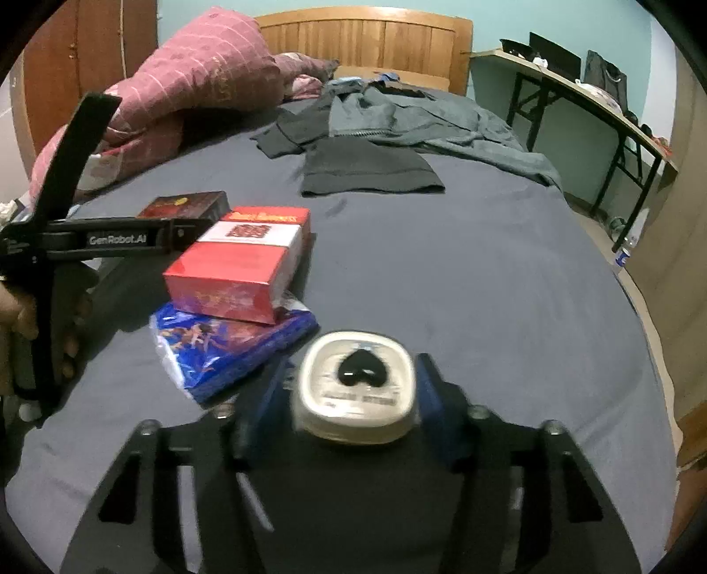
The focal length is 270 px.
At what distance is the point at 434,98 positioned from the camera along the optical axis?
749mm

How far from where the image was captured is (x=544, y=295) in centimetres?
15.7

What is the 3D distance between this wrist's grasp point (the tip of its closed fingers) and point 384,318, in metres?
0.03

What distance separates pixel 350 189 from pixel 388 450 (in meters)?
0.21

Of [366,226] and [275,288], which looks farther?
[366,226]

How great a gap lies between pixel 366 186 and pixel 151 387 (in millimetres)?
231

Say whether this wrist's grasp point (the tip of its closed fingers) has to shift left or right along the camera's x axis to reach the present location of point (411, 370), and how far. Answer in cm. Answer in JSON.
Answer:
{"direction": "right", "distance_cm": 2.2}

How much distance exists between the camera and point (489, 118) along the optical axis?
499mm

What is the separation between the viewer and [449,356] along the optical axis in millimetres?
127

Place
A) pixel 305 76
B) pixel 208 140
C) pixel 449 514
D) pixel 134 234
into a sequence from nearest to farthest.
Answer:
pixel 449 514, pixel 134 234, pixel 208 140, pixel 305 76

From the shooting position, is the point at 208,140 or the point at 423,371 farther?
the point at 208,140

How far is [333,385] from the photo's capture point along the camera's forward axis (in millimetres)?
91

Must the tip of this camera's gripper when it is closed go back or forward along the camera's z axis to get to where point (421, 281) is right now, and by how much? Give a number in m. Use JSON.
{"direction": "forward", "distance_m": 0.033}

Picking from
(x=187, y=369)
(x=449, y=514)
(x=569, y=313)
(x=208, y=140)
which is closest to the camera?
(x=449, y=514)

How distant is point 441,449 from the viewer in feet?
0.22

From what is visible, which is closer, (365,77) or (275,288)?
(275,288)

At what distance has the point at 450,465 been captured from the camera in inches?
2.39

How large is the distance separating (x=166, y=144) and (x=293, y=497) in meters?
0.51

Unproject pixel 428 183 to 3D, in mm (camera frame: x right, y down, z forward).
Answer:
(77, -107, 244)

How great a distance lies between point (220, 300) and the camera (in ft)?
0.37

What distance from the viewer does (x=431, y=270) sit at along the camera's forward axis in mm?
170

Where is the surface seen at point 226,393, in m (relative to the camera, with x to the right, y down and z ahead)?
(-0.057, 0.047, 0.111)

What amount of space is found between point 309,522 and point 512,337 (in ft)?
0.45

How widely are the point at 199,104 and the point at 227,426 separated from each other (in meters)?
0.49

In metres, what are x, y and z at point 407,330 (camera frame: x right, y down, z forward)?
(0.030, 0.020, 0.139)

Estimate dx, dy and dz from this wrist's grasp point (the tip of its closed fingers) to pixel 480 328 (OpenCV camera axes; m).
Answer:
(0.072, -0.016, 0.010)

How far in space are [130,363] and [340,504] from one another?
0.453 ft
